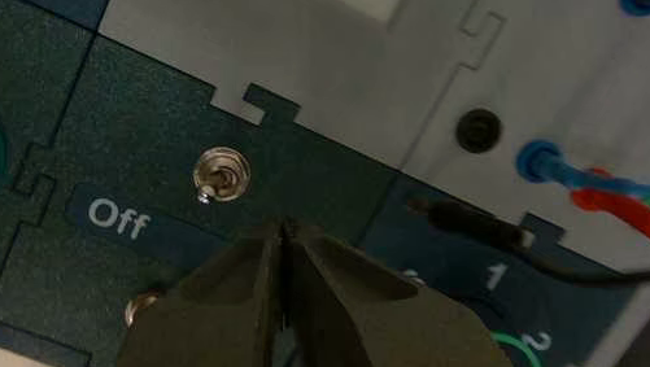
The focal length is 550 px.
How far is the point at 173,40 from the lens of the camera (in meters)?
0.153

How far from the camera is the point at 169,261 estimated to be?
6.95 inches

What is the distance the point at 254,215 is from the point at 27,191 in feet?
0.233

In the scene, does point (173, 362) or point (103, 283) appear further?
point (103, 283)

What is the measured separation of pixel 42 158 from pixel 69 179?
1.0cm

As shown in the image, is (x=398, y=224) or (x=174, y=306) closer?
(x=174, y=306)

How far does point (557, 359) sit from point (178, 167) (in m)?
0.155

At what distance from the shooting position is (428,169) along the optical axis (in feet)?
0.599

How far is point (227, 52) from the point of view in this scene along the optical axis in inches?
6.21

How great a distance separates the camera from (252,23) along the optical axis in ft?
0.513

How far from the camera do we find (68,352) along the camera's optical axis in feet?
0.597

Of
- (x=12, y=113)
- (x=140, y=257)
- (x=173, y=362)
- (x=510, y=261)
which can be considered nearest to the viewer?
(x=173, y=362)

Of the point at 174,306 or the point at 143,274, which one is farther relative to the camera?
the point at 143,274

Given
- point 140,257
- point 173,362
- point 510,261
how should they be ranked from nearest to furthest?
1. point 173,362
2. point 140,257
3. point 510,261

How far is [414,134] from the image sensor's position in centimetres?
17.8

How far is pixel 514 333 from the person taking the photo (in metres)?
0.208

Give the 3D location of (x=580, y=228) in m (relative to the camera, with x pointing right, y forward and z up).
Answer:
(0.085, 0.201, -0.015)

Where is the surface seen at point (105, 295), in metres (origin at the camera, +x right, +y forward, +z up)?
(-0.072, 0.177, -0.037)

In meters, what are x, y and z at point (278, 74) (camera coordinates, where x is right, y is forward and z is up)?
(-0.014, 0.163, 0.033)

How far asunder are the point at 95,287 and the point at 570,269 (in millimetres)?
162

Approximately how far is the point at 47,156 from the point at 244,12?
0.241ft

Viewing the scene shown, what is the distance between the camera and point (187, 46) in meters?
0.155
